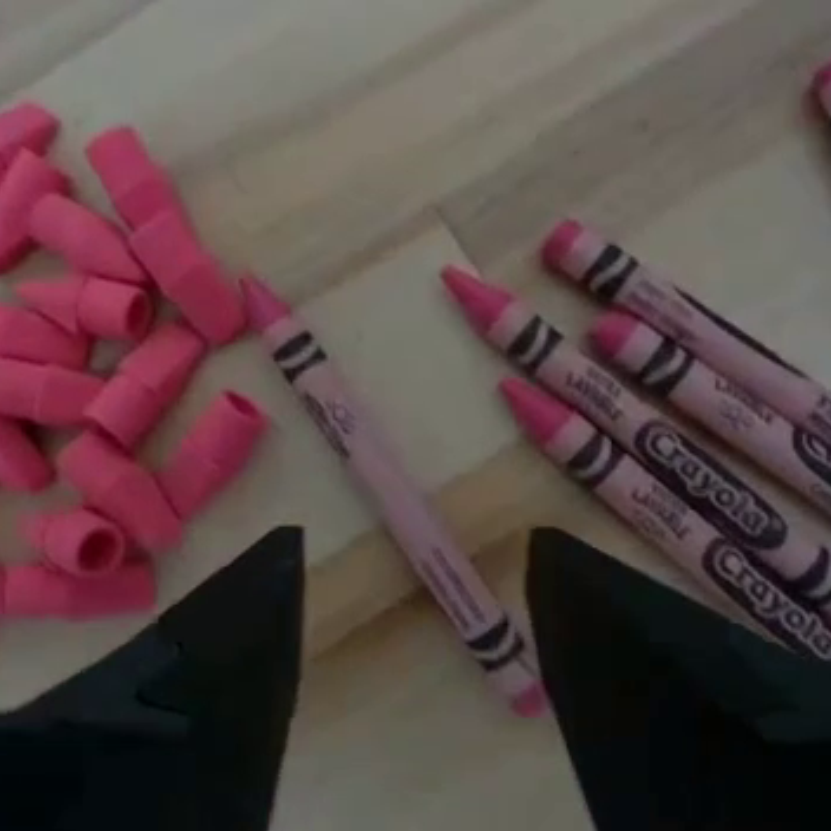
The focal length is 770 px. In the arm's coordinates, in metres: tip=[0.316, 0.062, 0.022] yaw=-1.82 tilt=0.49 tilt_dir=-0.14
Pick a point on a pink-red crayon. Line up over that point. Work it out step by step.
Pink-red crayon: pixel (492, 636)
Spot straight below the gripper: (418, 560)
Error right in the picture ≈ 0.013 m
Error up in the picture ≈ -0.013 m
Picture right, in the arm's axes = (cos(yaw), sin(yaw)) = (cos(-1.82), sin(-1.82)) = (-0.247, -0.969)
Picture up, in the arm's axes = (-sin(yaw), cos(yaw)) = (0.969, -0.247)
Move = error right × picture right + error up × picture up = 0.013 × (-0.247, -0.969) + (-0.013) × (0.969, -0.247) = (-0.016, -0.009) m
New position = tip + move = (0.316, 0.062) + (-0.016, -0.009) = (0.300, 0.053) m
Length of the move = √((-0.016)² + (-0.009)²) = 0.018 m
Already lined up (within 0.02 m)? 0.018 < 0.02, so yes
